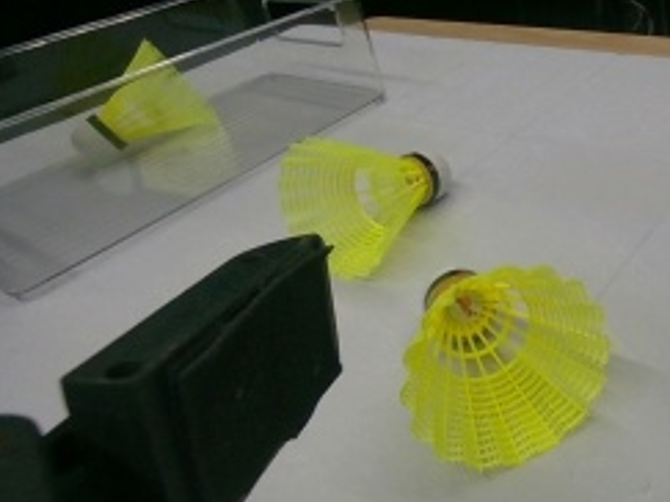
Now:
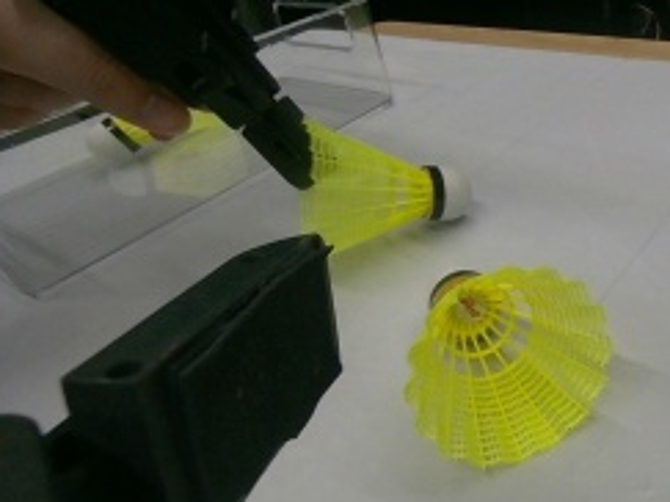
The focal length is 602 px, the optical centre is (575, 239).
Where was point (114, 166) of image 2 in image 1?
[100, 164]
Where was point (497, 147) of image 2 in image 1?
[492, 144]
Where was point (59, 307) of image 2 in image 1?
[44, 308]
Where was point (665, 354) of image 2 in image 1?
[664, 353]
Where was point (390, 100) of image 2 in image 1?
[382, 97]
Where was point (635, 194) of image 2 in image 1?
[631, 191]
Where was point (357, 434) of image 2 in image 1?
[351, 436]
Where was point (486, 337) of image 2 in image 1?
[482, 337]
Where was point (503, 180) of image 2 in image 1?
[497, 177]
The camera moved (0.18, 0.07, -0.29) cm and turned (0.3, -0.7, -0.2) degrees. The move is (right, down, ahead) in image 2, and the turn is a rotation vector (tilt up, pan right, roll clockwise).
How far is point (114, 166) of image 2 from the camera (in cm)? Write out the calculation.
In image 1: (100, 164)
Lens distortion: small
Without the rotation = (100, 164) rotated by (-0.3, 0.7, 0.2) degrees = (112, 166)
Disparity in x = 112 - 114 = -2 px, too small to triangulate
Depth ~ 40.2 cm
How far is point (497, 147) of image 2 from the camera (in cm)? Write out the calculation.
In image 1: (492, 144)
Lens distortion: small
Without the rotation = (492, 144) rotated by (-0.3, 0.7, 0.2) degrees = (500, 147)
Disparity in x = 500 - 497 = 3 px, too small to triangulate
Depth ~ 36.7 cm
